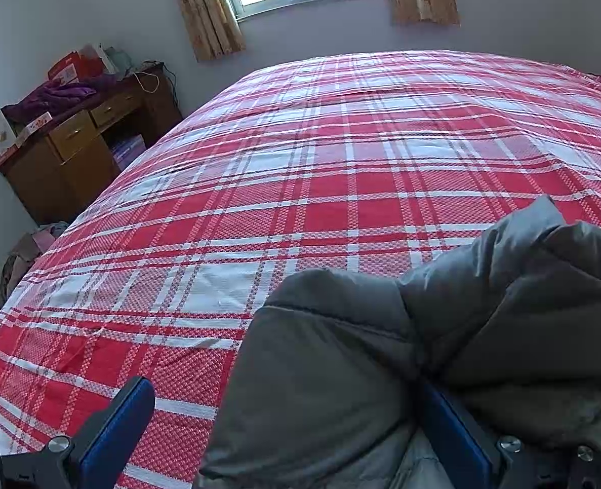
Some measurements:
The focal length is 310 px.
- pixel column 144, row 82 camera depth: 152.5 cm.
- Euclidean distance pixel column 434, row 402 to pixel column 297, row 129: 34.8 cm.
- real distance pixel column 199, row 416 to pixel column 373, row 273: 11.4 cm.
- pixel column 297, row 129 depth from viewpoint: 37.2 cm.
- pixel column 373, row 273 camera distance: 16.5 cm.
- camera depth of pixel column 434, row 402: 8.7 cm.
